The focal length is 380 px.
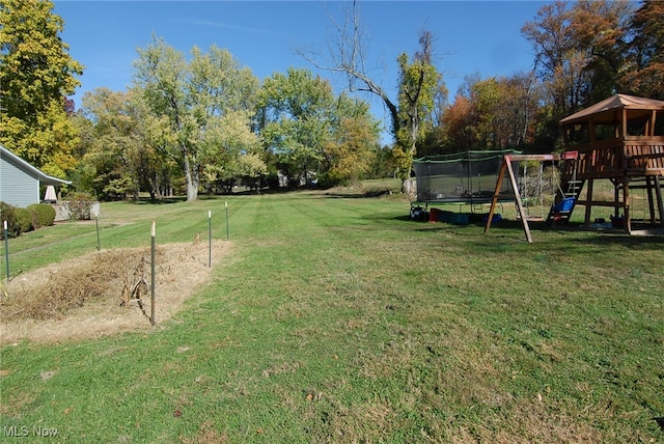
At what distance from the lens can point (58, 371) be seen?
11.5ft

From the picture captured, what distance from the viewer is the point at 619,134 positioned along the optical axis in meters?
10.3

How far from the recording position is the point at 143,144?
4138 cm

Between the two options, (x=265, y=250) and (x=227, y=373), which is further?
(x=265, y=250)

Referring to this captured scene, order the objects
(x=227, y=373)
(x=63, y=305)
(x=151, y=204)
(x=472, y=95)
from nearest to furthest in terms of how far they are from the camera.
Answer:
(x=227, y=373) < (x=63, y=305) < (x=151, y=204) < (x=472, y=95)

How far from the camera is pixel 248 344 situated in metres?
3.94

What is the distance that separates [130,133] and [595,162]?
1745 inches

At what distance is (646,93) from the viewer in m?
25.5

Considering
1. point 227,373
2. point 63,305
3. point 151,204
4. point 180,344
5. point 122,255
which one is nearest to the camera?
point 227,373

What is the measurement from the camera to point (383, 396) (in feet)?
9.65

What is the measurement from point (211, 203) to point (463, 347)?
102 feet

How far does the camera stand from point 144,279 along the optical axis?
19.1 feet

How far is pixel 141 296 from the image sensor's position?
5.63 metres

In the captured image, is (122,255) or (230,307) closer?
(230,307)

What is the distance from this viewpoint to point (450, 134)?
4647cm

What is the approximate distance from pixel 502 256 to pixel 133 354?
6337 mm

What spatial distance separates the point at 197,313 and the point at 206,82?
1515 inches

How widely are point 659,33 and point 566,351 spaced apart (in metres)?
33.3

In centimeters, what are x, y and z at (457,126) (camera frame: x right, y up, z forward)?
(1496, 1148, 4516)

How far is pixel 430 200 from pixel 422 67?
1840 cm

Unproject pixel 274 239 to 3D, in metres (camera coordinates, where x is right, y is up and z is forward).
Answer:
(-1.67, -0.50, 10.95)

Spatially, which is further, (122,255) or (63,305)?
(122,255)

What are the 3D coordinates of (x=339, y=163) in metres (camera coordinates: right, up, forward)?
(0.87, 6.59, 42.41)
